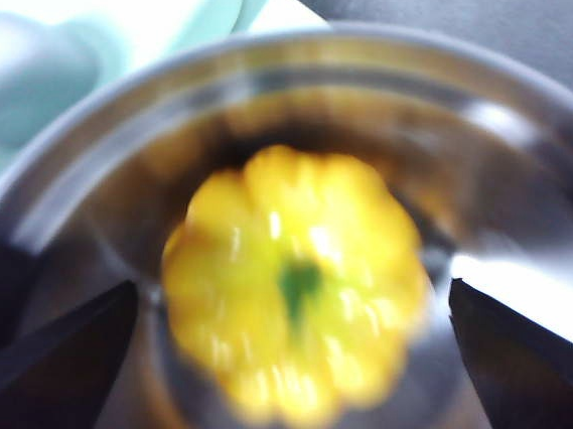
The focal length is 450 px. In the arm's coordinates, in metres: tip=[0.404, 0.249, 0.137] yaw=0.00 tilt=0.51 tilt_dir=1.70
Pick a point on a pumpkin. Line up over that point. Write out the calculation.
Pumpkin: at (295, 338)
Where the gripper would land: (296, 295)
Gap right in the picture ≈ 0.000 m
Gap up in the picture ≈ -0.010 m
Picture right, in the arm's axes = (cos(yaw), sin(yaw)) = (cos(0.00), sin(0.00)) = (1.000, 0.000)
Picture up, in the arm's axes = (-sin(yaw), cos(yaw)) = (0.000, 1.000)
Move = gap right * picture right + gap up * picture up = 0.000 * (1.000, 0.000) + (-0.010) * (0.000, 1.000) = (0.000, -0.010) m
Goal = tip + move = (0.404, 0.249) + (0.000, -0.010) = (0.404, 0.239) m
Length of the move = sqrt(0.000^2 + (-0.010)^2) = 0.010 m
Lined up before the move (within 0.02 m)? 0.010 < 0.02, so yes
